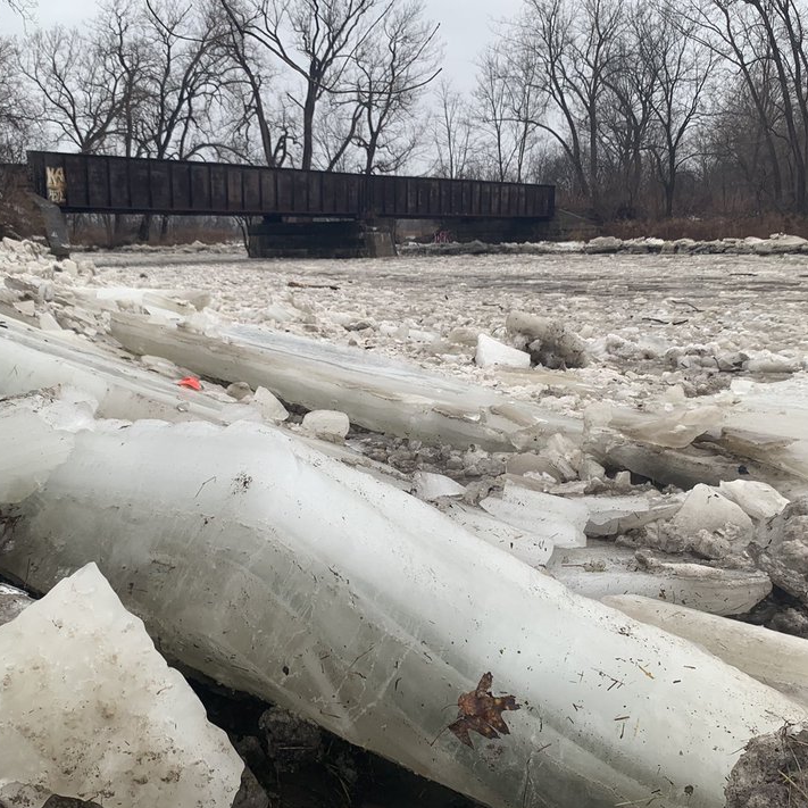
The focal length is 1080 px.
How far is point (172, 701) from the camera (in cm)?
161.1
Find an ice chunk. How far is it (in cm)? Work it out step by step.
Location: (396, 630)
Opposite edges: (51, 476), (723, 776)
Size in pixels = √((723 - 51)² + (776 - 476)²) = 736 px
Real size ≈ 125.6 cm
Distance from the camera = focal length · real size / size in pixels = 1080 · 125.6 / 736 = 184.3 cm
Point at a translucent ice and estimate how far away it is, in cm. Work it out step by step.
Location: (347, 384)
Opposite edges: (109, 323), (575, 433)
Size in pixels = √((575 - 109)² + (433 - 323)²) = 479 px
Real size ≈ 166.1 cm
Distance from the camera = focal length · real size / size in pixels = 1080 · 166.1 / 479 = 374.5 cm
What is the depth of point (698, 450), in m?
3.085
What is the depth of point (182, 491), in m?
1.978
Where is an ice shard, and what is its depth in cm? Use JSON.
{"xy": [72, 714], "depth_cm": 158.6}
